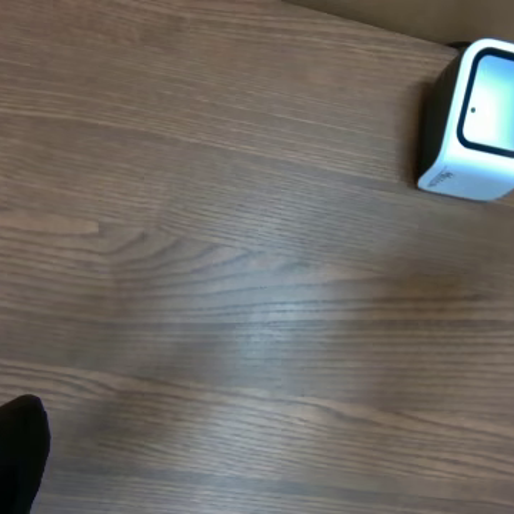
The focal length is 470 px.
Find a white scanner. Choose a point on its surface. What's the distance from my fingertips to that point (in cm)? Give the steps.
Where the fingertips would meet: at (280, 422), depth ≈ 9.5 cm
White scanner: at (486, 99), depth ≈ 39.6 cm
Ahead = object depth − fingertip depth = 39.6 − 9.5 = 30.1 cm
Right of the fingertips ≈ 17.4 cm
Down from the fingertips ≈ -17.1 cm
Distance = √(ahead² + right² + down²) = √(30.1² + 17.4² + (-17.1)²) = 38.7 cm
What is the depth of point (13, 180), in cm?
38.9
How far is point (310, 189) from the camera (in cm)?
43.8
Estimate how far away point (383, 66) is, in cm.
47.1
